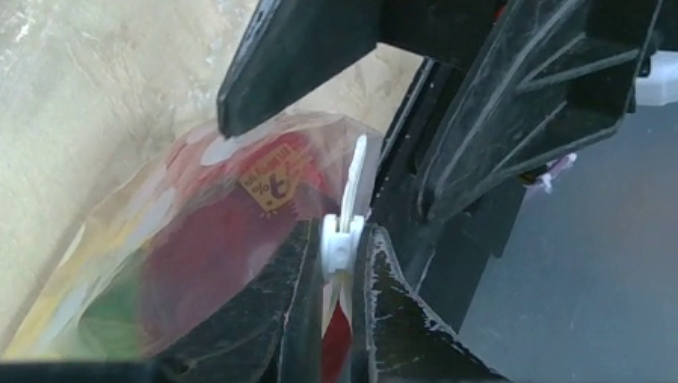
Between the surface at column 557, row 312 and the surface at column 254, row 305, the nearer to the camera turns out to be the surface at column 254, row 305.
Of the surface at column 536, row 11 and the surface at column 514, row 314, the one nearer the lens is the surface at column 536, row 11.
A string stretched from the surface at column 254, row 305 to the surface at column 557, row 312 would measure 50.1cm.
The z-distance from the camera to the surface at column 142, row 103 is 38.3cm.
